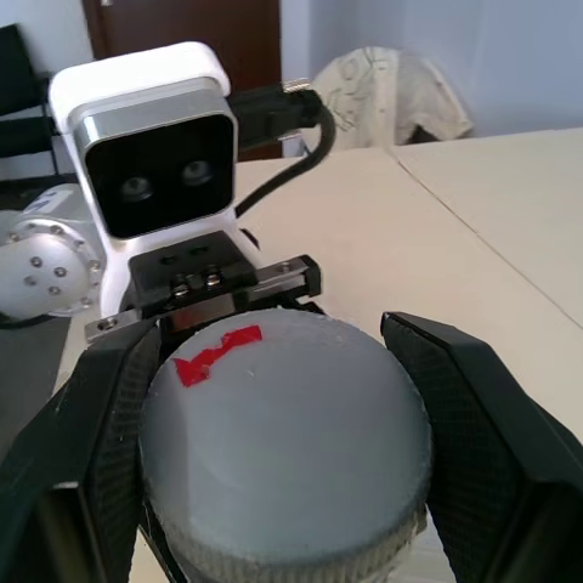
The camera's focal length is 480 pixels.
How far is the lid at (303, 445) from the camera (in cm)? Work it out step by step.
True size ~ 4.6 cm
Edges: (140, 445), (431, 445)
Size in pixels = 431 - 140 = 291 px
Depth = focal length * true size / size in pixels = 480 * 4.6 / 291 = 7.6 cm
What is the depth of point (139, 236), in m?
0.15
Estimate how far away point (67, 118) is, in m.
0.12
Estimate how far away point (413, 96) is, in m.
1.17
